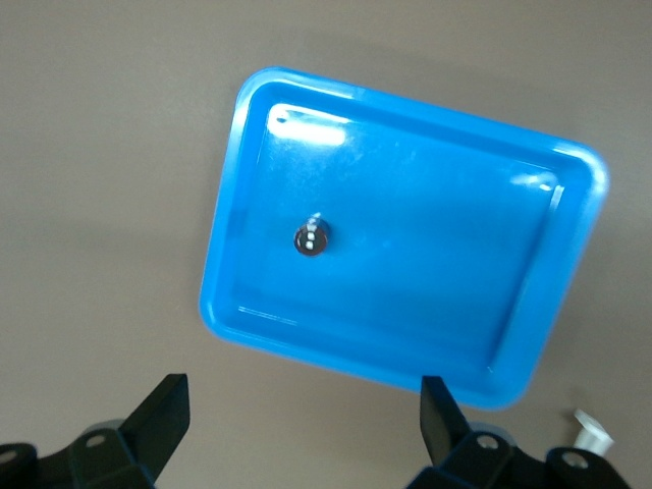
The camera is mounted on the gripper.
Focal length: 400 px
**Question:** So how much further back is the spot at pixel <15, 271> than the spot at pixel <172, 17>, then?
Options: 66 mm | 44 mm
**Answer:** 66 mm

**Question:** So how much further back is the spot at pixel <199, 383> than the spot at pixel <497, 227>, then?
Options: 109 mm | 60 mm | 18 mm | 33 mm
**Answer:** 60 mm

